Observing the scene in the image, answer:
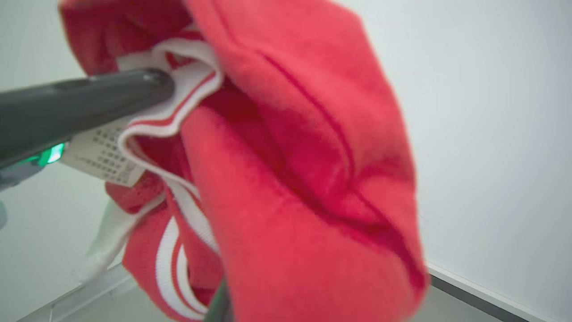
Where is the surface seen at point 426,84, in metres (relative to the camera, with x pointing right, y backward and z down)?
(0.275, -0.415, -0.184)

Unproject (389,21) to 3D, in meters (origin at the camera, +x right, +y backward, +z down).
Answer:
(0.203, -0.415, -0.309)

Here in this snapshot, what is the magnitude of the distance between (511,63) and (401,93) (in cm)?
17.5

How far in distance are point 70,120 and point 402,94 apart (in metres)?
0.529

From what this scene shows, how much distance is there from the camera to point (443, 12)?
0.351 m

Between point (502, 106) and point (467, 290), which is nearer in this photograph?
point (502, 106)

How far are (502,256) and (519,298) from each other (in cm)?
11.5

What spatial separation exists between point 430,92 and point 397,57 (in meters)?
0.096

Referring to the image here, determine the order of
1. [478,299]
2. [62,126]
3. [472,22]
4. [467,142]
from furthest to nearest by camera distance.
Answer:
[478,299], [467,142], [472,22], [62,126]

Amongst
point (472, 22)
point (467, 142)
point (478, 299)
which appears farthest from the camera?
point (478, 299)

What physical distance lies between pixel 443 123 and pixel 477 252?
1.012 ft

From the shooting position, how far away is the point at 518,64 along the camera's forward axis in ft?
1.021

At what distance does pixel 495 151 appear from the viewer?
0.381 m

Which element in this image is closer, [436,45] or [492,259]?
[436,45]

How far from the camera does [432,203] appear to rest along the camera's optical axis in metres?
0.509

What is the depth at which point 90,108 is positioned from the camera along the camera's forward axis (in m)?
0.064

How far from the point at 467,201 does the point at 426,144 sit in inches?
5.86

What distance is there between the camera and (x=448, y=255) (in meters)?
0.534

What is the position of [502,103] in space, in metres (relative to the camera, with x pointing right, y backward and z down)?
(0.362, -0.346, -0.126)

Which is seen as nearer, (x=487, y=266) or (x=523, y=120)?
(x=523, y=120)

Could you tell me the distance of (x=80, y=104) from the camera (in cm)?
6.2

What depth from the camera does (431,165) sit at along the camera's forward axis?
18.69 inches

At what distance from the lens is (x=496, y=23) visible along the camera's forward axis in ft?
1.015
